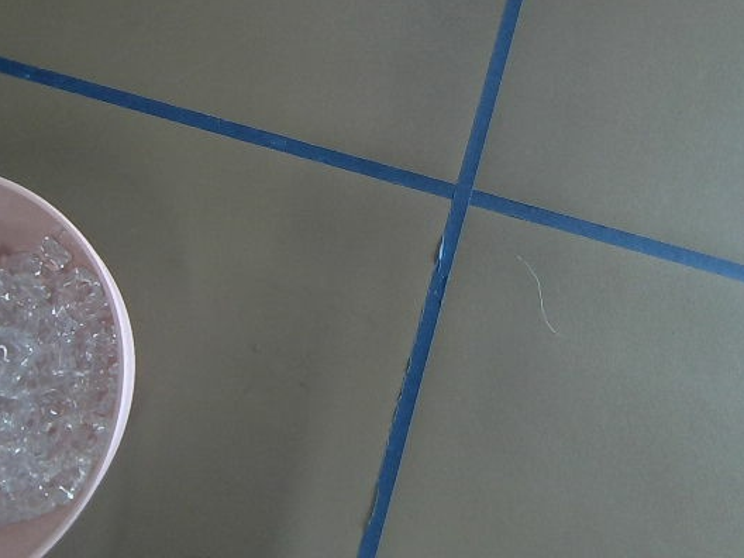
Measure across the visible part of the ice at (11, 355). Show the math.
Actual span: about 13.8 cm
Edges: (11, 255), (11, 522)
Span in the image = 522 - 255 = 267 px
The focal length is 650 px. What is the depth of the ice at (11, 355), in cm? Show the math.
Depth = focal length * actual span / span in the image = 650 * 13.8 / 267 = 33.6 cm
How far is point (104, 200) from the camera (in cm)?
40.4
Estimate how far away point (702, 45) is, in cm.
43.0
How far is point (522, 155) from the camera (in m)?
0.414
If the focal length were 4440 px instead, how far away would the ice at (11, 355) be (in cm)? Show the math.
Depth = focal length * actual span / span in the image = 4440 * 13.8 / 267 = 229.5 cm
